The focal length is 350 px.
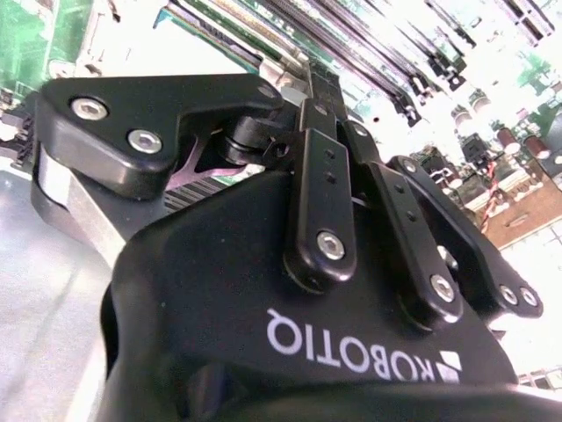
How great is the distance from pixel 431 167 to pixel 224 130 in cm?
11.6

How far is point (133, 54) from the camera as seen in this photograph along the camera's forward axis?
0.134m

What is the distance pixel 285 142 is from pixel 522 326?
0.252 feet

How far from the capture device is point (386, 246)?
7.9 centimetres

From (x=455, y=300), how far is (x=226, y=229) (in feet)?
0.153

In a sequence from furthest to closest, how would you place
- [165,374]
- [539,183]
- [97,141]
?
[539,183], [97,141], [165,374]

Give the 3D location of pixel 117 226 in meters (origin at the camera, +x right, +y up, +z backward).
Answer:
(-0.032, -0.003, -0.068)

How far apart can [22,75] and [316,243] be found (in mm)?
158

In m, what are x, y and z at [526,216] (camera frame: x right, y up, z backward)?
(0.120, -0.003, -0.169)

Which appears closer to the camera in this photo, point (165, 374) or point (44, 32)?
point (165, 374)

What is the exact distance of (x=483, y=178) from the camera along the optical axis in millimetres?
180

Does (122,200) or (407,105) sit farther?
(407,105)

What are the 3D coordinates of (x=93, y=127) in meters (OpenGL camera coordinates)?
(-0.036, 0.016, -0.067)

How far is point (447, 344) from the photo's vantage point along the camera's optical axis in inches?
2.66

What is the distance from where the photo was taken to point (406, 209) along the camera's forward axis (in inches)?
3.31

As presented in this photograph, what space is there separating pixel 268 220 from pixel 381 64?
10.4 cm

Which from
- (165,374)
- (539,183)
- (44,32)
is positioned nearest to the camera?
(165,374)

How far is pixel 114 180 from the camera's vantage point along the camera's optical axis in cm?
7.0

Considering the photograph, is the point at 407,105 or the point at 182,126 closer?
the point at 182,126

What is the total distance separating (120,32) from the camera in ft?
0.425

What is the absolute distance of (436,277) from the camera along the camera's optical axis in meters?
0.070

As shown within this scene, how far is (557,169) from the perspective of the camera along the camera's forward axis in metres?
0.164
